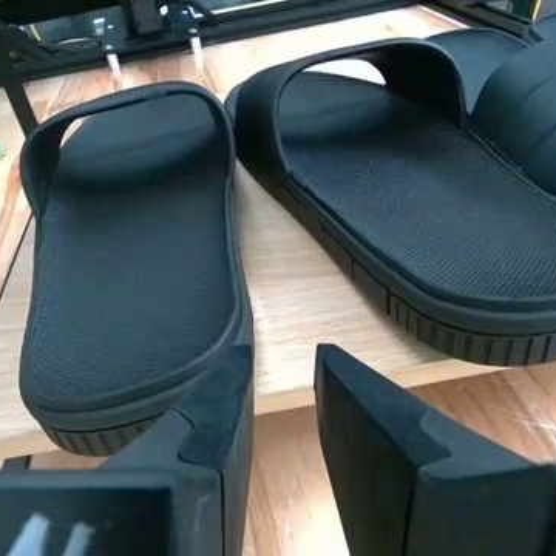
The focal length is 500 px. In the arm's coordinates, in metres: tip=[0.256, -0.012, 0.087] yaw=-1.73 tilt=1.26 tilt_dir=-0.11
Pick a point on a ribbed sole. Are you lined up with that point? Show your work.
Ribbed sole: at (93, 442)
Where the gripper would land, going straight down: (299, 441)
Gap right in the image ≈ -0.060 m
Gap up in the image ≈ 0.011 m
Image right, in the arm's axes = (cos(yaw), sin(yaw)) = (cos(-1.73), sin(-1.73)) = (-0.159, -0.987)
Image up, in the arm's axes = (-sin(yaw), cos(yaw)) = (0.987, -0.159)
Move = gap right × image right + gap up × image up = -0.060 × (-0.159, -0.987) + 0.011 × (0.987, -0.159) = (0.020, 0.057) m
Goal = tip + move = (0.256, -0.012) + (0.020, 0.057) = (0.276, 0.045) m
Length of the move = √(0.020² + 0.057²) = 0.060 m
Lined up (within 0.02 m)? 0.060 ≥ 0.02, so no
